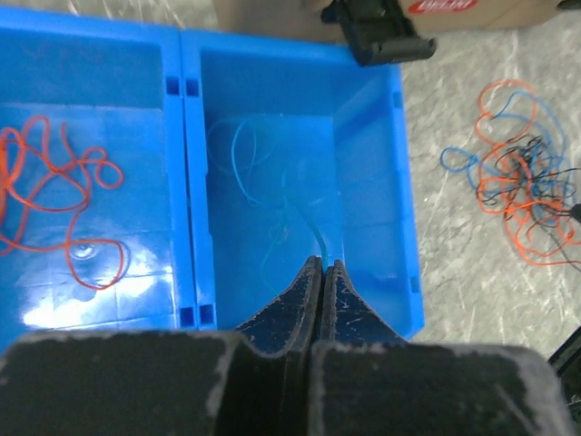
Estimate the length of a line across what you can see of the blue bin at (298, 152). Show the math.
True size ~ 14.9 cm
Edges: (190, 190), (408, 176)
Apparent size = sqrt((408 - 190)**2 + (190 - 176)**2) = 218 px
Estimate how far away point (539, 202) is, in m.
0.49
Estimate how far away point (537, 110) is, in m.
0.50
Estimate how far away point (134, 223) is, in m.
0.31
